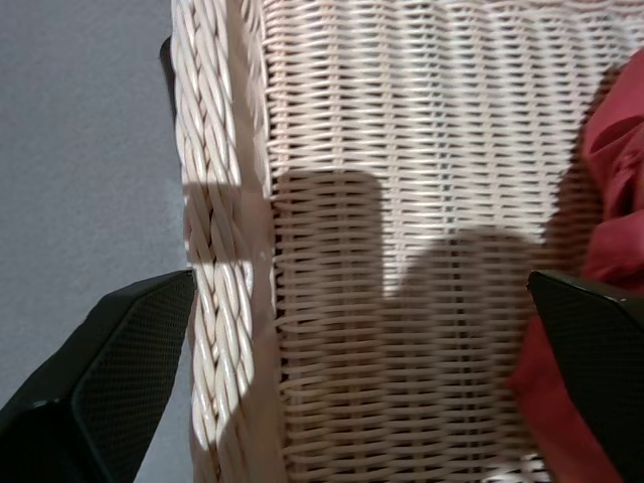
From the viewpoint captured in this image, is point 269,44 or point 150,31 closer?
point 269,44

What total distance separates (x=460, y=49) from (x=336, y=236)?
0.368 feet

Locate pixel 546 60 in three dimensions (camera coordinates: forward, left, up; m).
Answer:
(0.197, -0.116, 0.094)

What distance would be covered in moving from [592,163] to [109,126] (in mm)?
561

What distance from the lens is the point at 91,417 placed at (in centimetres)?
6.3

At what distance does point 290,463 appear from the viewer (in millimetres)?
157

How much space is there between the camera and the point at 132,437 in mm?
76

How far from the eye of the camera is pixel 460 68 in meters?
0.19

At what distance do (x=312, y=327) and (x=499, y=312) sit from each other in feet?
0.29

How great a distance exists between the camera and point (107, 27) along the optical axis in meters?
0.54

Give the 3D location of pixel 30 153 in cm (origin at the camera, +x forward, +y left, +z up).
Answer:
(53.6, 39.6, 12.7)

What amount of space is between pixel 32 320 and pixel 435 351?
560 mm

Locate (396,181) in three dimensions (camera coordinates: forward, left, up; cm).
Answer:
(18.0, -3.6, 2.9)

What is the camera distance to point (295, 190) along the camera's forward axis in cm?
17.1

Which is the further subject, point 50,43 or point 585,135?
point 50,43

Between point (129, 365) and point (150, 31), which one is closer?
point (129, 365)

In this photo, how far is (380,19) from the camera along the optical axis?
183 mm

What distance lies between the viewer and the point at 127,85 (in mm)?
540

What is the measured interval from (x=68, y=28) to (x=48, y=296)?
0.37 meters

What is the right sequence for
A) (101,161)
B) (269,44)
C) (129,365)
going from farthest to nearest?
(101,161) → (269,44) → (129,365)

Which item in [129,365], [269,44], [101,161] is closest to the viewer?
[129,365]

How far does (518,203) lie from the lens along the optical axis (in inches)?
7.47

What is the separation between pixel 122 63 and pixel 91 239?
0.25 m
